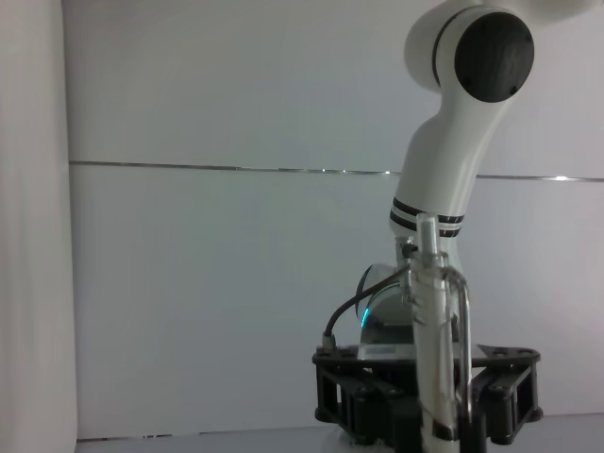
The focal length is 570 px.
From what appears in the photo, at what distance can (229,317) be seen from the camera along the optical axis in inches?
32.75

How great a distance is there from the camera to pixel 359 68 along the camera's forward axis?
78.1cm

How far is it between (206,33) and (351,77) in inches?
7.87

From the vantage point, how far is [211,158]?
0.78 meters

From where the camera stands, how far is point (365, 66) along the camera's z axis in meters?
0.78

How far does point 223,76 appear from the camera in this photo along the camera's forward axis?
0.75 metres

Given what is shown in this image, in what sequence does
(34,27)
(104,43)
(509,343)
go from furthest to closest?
1. (509,343)
2. (104,43)
3. (34,27)

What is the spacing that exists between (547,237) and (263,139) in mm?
469

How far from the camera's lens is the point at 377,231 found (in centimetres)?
84.0

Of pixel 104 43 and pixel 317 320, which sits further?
pixel 317 320

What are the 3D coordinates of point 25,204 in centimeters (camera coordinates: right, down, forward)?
(-26.5, -2.2, 54.2)

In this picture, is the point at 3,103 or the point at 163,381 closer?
the point at 3,103

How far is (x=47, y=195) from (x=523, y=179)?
655 mm

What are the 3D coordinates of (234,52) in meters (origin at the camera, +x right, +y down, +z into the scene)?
(-0.096, -0.229, 0.748)

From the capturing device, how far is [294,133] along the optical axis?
2.579 ft

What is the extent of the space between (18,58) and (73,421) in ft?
1.67

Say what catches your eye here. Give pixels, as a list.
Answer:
- pen (434, 359)

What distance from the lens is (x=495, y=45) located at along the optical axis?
395 millimetres
